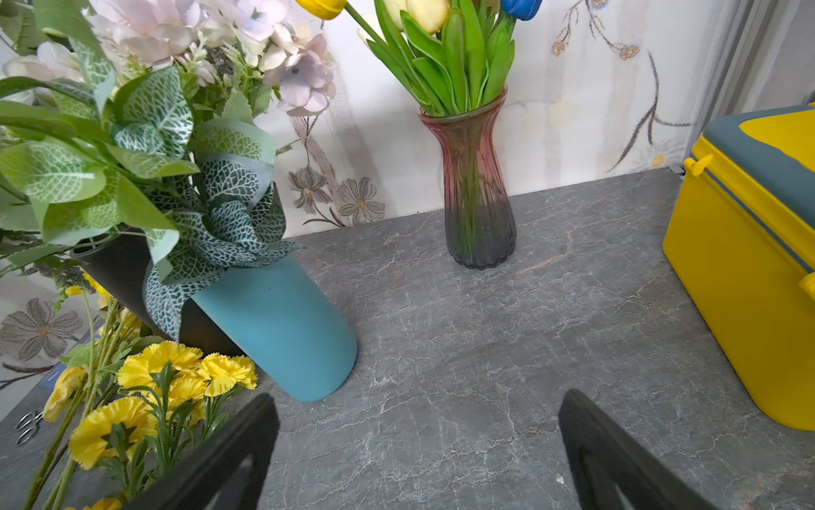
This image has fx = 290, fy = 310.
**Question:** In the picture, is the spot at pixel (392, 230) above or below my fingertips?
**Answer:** above

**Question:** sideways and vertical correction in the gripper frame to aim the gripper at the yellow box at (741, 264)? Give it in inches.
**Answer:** right 11.0 inches, down 1.3 inches

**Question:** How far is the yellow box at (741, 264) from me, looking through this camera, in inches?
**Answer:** 9.7 inches

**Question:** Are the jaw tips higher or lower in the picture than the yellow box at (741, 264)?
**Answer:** lower

